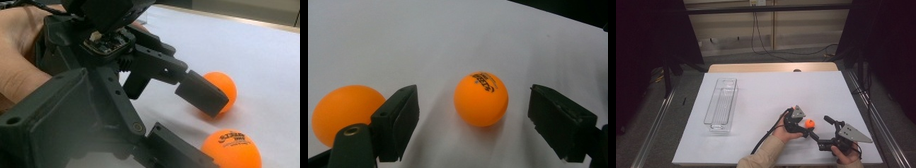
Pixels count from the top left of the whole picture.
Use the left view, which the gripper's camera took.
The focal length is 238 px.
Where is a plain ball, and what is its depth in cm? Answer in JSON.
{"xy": [222, 86], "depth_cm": 21.4}
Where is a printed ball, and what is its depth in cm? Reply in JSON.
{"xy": [231, 157], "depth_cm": 13.6}
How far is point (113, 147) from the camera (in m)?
0.11
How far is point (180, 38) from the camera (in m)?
0.42
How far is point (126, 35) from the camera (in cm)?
17.6
